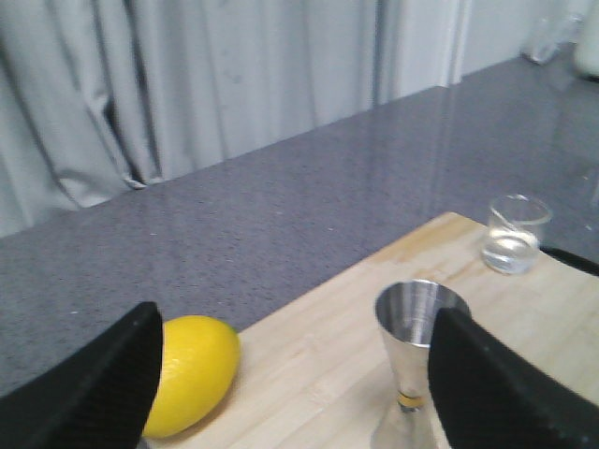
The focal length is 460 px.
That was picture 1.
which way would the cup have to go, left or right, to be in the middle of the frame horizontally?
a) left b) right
a
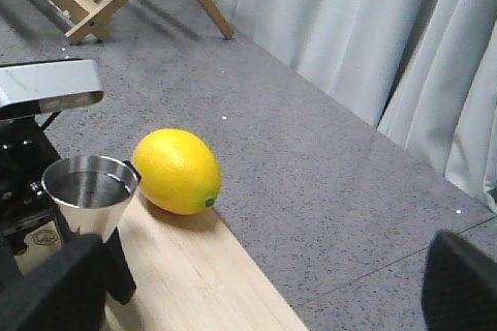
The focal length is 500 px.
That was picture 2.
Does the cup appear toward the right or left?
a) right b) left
b
